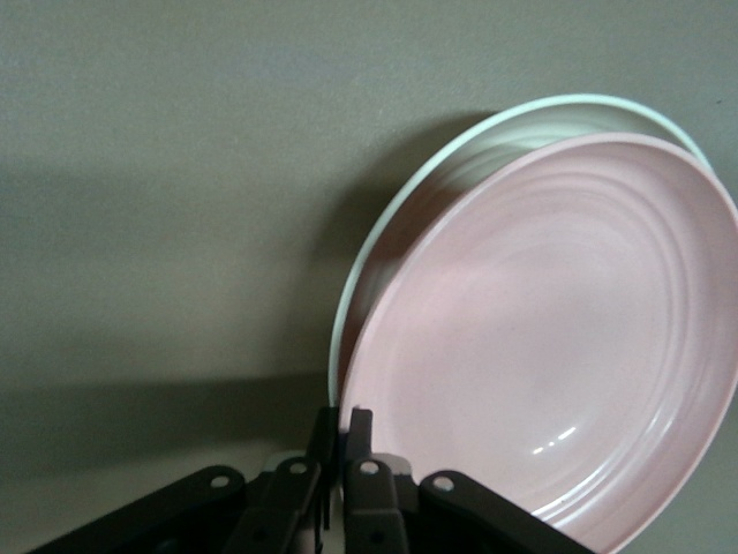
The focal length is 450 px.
> For this photo, is the point at (x=80, y=31) or the point at (x=612, y=67) closer to the camera?
The point at (x=80, y=31).
> Estimate how far from the lens the pink plate located at (x=543, y=347) is. (Unit: cm) No need to be exact. Say it as you would aloud.
Nineteen centimetres.
> Work out how far the point at (x=623, y=209) is from the camera's viewpoint. (Unit: cm) No need to be exact. Say it as you would aloud.
Seventeen centimetres.
> How far apart are the point at (x=349, y=82) and the pink plate located at (x=543, y=347) in real space, point to point? (Unit: cm) No need to be exact. Say it as you would aloud.
Thirteen centimetres.
